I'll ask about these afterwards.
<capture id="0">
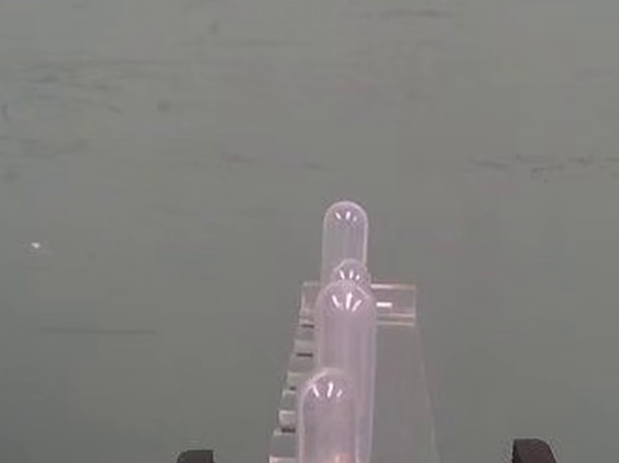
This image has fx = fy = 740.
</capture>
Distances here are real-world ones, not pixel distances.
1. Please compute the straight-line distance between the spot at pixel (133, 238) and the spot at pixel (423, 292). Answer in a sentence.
It comes to 266 millimeters.
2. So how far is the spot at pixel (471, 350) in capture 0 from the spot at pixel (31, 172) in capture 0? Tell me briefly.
Best guess: 429 millimeters.
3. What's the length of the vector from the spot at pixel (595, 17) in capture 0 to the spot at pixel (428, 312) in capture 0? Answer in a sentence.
I get 287 millimeters.
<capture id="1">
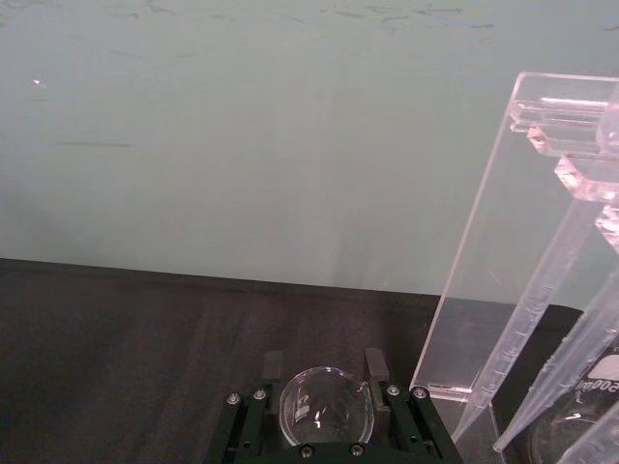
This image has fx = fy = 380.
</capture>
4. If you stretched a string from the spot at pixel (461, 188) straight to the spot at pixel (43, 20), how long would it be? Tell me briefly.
Roughly 568 millimeters in a straight line.
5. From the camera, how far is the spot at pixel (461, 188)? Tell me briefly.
About 530 millimeters.
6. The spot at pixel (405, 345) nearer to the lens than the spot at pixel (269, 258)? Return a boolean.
true
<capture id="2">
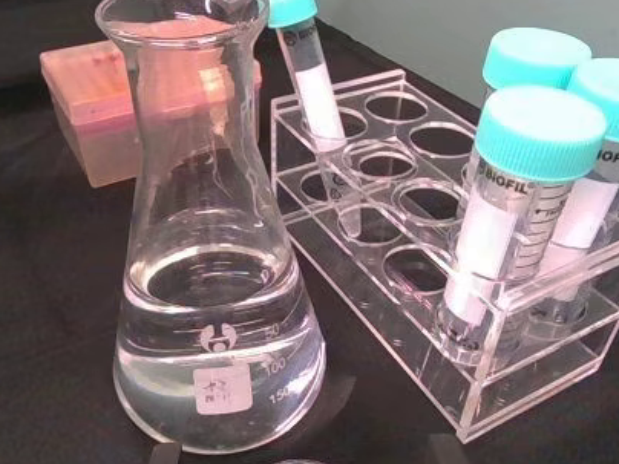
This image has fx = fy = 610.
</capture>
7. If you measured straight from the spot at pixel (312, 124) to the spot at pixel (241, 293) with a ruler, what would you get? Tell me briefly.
About 109 millimeters apart.
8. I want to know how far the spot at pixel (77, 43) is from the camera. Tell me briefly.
Approximately 513 millimeters.
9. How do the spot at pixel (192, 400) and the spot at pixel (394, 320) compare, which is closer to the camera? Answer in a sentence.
It's the spot at pixel (192, 400).
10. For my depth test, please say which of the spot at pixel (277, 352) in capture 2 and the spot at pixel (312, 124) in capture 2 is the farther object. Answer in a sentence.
My answer is the spot at pixel (312, 124) in capture 2.
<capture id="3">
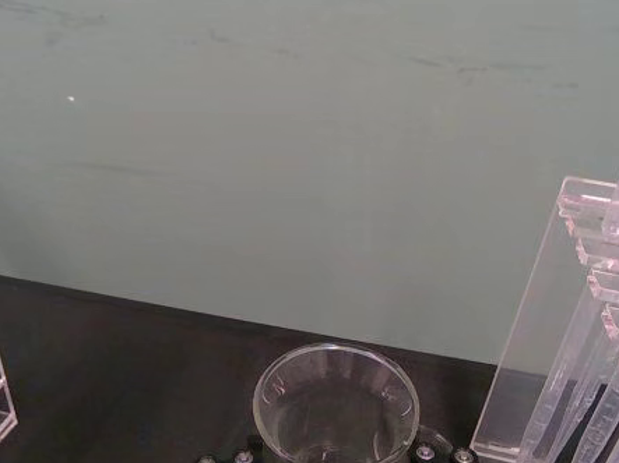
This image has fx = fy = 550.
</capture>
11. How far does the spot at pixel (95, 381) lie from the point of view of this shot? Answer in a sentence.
The camera is 363 millimeters from the spot at pixel (95, 381).
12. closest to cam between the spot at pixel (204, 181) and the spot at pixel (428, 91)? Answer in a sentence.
The closer one is the spot at pixel (428, 91).
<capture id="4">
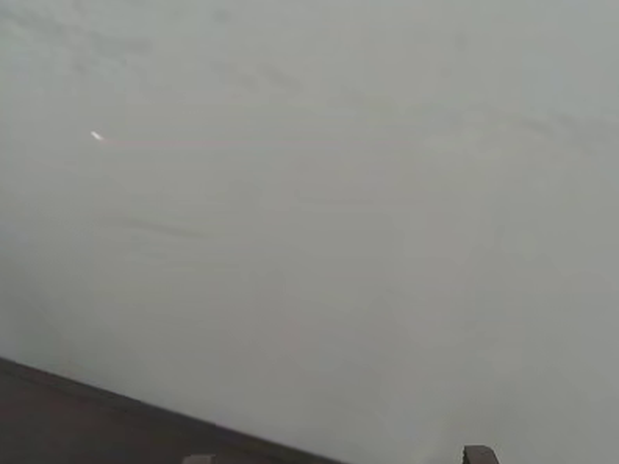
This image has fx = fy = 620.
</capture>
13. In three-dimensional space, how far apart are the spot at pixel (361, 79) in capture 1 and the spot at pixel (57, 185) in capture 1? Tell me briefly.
approx 498 millimeters
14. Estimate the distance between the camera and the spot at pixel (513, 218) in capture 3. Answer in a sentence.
That's 630 millimeters.
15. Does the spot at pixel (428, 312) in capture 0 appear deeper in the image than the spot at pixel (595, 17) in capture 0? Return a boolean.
true
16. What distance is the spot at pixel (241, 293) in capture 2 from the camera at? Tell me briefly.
Close to 190 millimeters.
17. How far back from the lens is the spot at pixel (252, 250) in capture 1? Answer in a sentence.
I'd say 659 millimeters.
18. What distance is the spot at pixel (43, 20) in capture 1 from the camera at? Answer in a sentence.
It's 448 millimeters away.
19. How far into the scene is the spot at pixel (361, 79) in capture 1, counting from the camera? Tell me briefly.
Roughly 452 millimeters.
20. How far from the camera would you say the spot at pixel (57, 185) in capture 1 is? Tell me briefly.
601 millimeters from the camera.
